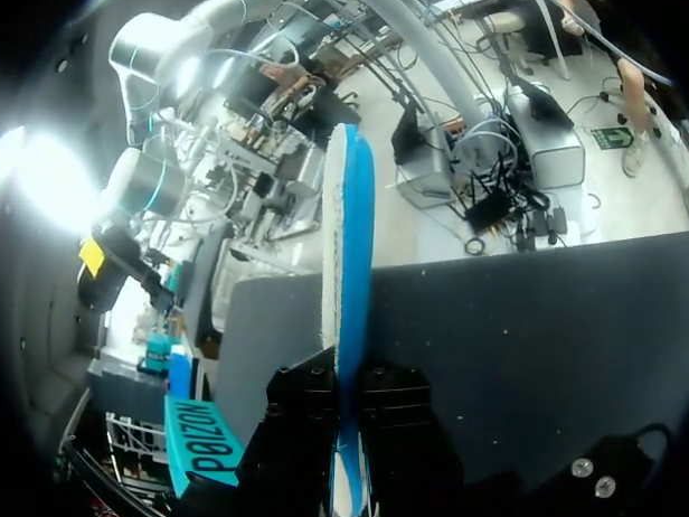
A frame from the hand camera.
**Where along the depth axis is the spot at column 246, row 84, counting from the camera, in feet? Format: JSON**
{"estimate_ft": 4.9}

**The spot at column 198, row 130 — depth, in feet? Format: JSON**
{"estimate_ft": 4.6}

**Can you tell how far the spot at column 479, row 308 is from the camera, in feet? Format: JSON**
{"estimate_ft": 0.6}

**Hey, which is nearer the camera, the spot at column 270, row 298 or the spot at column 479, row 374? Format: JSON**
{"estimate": "spot at column 479, row 374"}

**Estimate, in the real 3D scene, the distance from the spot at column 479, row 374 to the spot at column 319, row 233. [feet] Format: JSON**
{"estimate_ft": 5.7}

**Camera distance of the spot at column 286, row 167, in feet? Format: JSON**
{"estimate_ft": 5.9}

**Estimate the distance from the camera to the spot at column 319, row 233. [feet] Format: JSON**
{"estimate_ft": 6.0}

